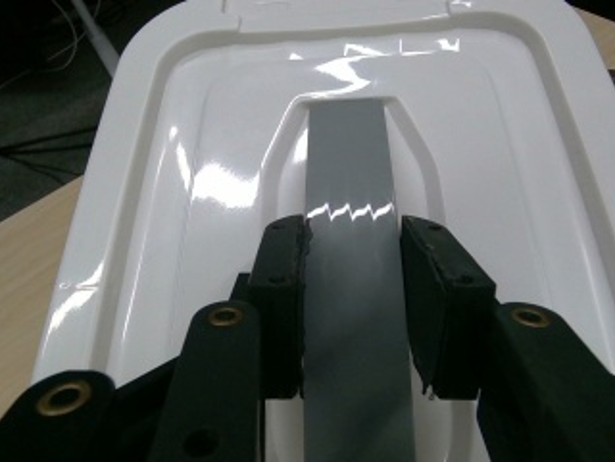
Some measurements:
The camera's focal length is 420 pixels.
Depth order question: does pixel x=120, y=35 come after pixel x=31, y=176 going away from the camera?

yes

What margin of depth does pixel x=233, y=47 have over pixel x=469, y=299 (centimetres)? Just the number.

10.0

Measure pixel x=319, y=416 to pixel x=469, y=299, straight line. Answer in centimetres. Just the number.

3.8

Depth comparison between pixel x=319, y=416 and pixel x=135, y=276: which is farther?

pixel x=135, y=276

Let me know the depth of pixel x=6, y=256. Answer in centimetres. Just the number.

38.3

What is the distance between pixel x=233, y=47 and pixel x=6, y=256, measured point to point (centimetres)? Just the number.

33.7

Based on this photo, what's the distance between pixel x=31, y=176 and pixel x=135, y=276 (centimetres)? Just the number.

153.3

